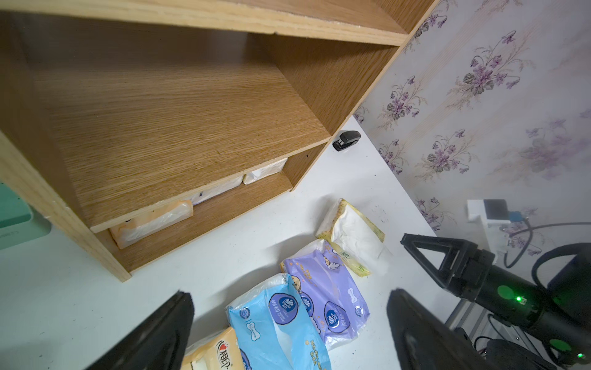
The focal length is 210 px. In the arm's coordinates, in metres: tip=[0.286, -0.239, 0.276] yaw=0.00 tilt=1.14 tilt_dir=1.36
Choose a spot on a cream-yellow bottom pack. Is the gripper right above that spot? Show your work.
Cream-yellow bottom pack: pixel (214, 353)
Going straight down, the gripper lands at: (215, 328)
Gap right in the image ~ -0.003 m
Gap up in the image ~ -0.025 m
Image right, in the arm's axes = (cos(yaw), sin(yaw)) = (cos(0.00), sin(0.00)) = (1.000, 0.000)
Image up, in the arm's axes = (-sin(yaw), cos(yaw)) = (0.000, 1.000)
Move = gap right * image right + gap up * image up = -0.003 * (1.000, 0.000) + (-0.025) * (0.000, 1.000) = (-0.003, -0.025) m
Target = tip + move = (0.286, -0.239) + (-0.003, -0.025) = (0.283, -0.264) m
Length of the move = sqrt((-0.003)**2 + (-0.025)**2) = 0.025 m
Lined up (within 0.02 m)? 0.025 >= 0.02, so no
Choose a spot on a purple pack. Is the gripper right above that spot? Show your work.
Purple pack: pixel (333, 301)
Going straight down, the gripper lands at: (215, 328)
Gap right in the image ~ 0.165 m
Gap up in the image ~ 0.034 m
Image right, in the arm's axes = (cos(yaw), sin(yaw)) = (cos(0.00), sin(0.00)) = (1.000, 0.000)
Image up, in the arm's axes = (-sin(yaw), cos(yaw)) = (0.000, 1.000)
Move = gap right * image right + gap up * image up = 0.165 * (1.000, 0.000) + 0.034 * (0.000, 1.000) = (0.165, 0.034) m
Target = tip + move = (0.286, -0.239) + (0.165, 0.034) = (0.451, -0.205) m
Length of the move = sqrt(0.165**2 + 0.034**2) = 0.168 m
Lined up (within 0.02 m)? 0.168 >= 0.02, so no
